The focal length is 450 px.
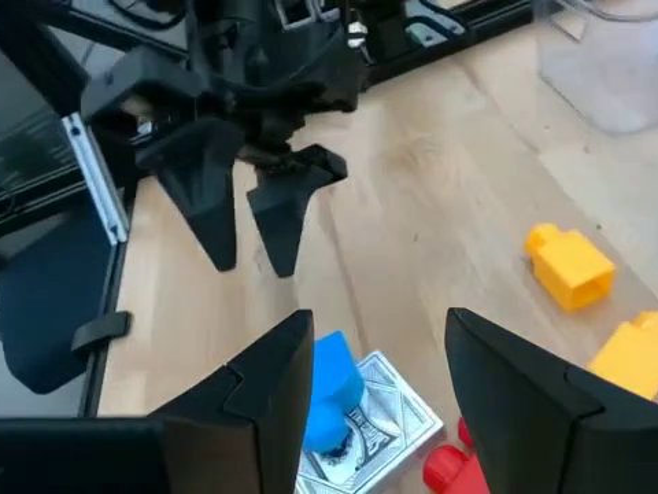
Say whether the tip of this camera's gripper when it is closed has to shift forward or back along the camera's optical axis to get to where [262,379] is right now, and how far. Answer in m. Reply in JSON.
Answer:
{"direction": "back", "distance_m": 0.041}

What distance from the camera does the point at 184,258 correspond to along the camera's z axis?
1.486 ft

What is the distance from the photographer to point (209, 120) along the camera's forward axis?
0.737ft

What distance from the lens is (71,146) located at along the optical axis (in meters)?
0.51

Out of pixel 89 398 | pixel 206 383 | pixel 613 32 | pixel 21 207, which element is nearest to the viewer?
pixel 206 383

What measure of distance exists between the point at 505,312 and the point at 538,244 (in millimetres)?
52

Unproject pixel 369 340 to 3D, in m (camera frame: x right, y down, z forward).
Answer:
(0.030, 0.069, 0.326)

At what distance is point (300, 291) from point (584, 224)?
0.745ft

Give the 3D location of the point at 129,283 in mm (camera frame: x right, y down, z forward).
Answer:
(-204, 37, 456)

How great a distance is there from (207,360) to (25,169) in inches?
37.72

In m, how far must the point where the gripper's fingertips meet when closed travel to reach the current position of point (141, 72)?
0.16

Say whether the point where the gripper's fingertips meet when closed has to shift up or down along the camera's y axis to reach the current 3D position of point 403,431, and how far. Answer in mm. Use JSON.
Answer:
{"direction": "down", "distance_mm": 90}

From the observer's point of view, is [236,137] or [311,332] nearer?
[311,332]

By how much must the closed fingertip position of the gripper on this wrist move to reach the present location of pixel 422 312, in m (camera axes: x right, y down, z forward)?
(0.057, 0.029, 0.218)

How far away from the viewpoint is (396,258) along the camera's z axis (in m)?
0.36

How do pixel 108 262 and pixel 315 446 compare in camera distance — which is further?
pixel 108 262

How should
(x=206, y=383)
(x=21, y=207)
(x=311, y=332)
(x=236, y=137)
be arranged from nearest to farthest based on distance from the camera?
(x=206, y=383) → (x=311, y=332) → (x=236, y=137) → (x=21, y=207)

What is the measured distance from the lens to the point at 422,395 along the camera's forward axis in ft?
0.95

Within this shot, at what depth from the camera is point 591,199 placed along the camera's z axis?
33.9 centimetres

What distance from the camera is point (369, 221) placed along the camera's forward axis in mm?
401

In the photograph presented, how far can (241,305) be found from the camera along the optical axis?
1.270ft

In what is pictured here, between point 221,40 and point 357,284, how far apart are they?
201 mm

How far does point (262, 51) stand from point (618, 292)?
27.5 centimetres

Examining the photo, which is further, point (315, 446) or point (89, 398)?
point (89, 398)

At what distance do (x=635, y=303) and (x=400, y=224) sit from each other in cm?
18.0

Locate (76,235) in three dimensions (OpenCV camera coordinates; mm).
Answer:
(-608, -28, 1070)

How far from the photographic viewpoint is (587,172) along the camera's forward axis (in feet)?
1.17
